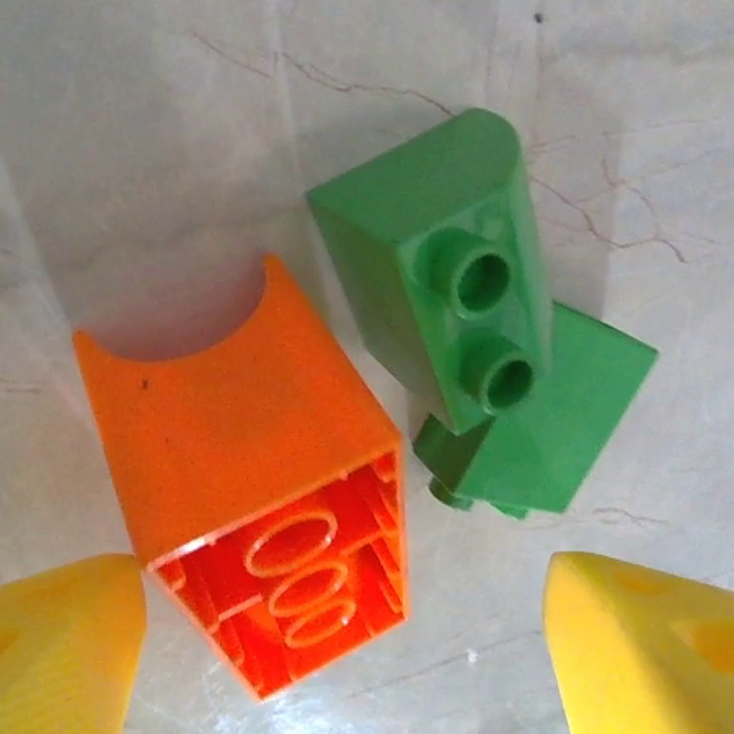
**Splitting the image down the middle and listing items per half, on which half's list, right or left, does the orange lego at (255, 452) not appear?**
right

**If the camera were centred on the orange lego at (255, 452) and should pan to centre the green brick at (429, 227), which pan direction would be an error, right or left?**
left

